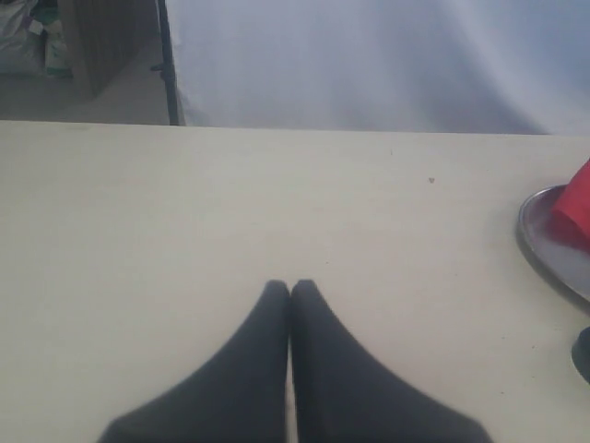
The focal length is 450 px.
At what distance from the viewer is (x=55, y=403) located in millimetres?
298

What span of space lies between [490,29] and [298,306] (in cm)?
81.3

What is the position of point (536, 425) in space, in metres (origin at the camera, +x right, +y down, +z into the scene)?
(0.156, 0.144, 0.294)

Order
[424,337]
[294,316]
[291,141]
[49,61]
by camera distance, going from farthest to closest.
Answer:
1. [49,61]
2. [291,141]
3. [424,337]
4. [294,316]

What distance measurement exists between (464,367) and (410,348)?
3.8 cm

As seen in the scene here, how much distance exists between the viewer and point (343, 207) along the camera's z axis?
1.666 feet

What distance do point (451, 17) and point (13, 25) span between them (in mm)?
2038

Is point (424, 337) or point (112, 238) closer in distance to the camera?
point (424, 337)

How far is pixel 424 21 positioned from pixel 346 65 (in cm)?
14.7

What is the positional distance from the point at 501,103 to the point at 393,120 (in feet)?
0.626

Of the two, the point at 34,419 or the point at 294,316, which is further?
the point at 34,419

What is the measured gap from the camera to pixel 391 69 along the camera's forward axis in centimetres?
81.7

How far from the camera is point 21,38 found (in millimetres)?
2078

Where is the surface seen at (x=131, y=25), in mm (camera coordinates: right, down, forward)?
(-866, -938, 2448)

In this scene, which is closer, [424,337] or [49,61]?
[424,337]

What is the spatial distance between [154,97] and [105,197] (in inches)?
64.62

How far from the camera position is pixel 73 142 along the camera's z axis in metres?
0.611

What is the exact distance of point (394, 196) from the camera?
53.1cm

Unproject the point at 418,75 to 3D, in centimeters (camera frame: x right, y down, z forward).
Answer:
(22.7, -22.7, 82.2)

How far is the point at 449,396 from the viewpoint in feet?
1.018

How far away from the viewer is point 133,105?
1967 millimetres

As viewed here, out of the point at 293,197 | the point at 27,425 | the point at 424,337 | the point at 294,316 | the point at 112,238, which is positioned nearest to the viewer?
the point at 294,316

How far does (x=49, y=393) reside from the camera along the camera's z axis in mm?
304
